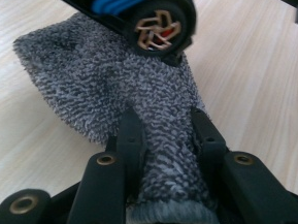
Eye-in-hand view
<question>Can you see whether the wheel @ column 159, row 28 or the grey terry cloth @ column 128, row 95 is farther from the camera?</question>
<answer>the grey terry cloth</answer>
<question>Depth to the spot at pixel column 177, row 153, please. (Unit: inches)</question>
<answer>3.2 in</answer>
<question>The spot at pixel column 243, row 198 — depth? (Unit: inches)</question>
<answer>2.2 in</answer>
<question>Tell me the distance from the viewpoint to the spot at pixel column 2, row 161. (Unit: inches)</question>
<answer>5.0 in</answer>
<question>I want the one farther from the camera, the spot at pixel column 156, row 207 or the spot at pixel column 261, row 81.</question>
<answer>the spot at pixel column 261, row 81</answer>
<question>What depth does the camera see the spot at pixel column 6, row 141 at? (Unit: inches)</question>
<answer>5.2 in</answer>
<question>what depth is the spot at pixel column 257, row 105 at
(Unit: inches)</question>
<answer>7.8 in</answer>
